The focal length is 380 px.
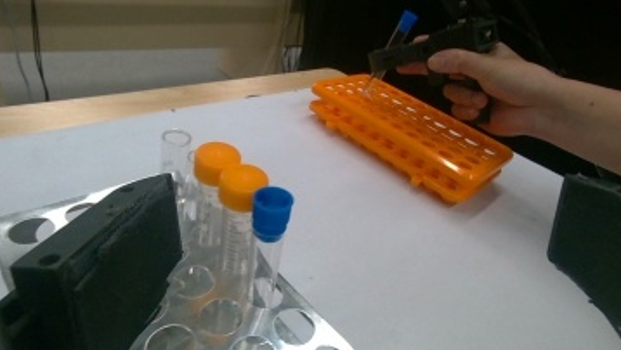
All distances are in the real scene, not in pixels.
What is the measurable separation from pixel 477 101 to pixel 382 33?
109.0cm

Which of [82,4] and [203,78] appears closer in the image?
[82,4]

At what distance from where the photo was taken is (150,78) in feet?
6.75

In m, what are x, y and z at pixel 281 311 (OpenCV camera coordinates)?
(-0.013, 0.063, 0.175)

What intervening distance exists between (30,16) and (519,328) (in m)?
1.56

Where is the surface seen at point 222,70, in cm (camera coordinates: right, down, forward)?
(-52.7, -63.5, 230.6)

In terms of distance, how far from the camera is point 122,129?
1.335 feet

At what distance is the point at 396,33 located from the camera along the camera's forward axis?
0.42m

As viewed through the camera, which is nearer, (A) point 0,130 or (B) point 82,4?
(A) point 0,130

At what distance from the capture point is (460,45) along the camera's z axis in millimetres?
374

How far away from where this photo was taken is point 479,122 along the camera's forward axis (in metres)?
0.41

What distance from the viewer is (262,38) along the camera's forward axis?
6.091 ft

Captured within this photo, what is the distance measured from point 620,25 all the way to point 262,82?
2.710 ft

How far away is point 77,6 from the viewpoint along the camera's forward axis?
1309 millimetres

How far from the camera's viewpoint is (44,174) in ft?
1.07

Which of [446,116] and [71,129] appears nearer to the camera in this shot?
[71,129]

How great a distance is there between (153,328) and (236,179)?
0.232 feet
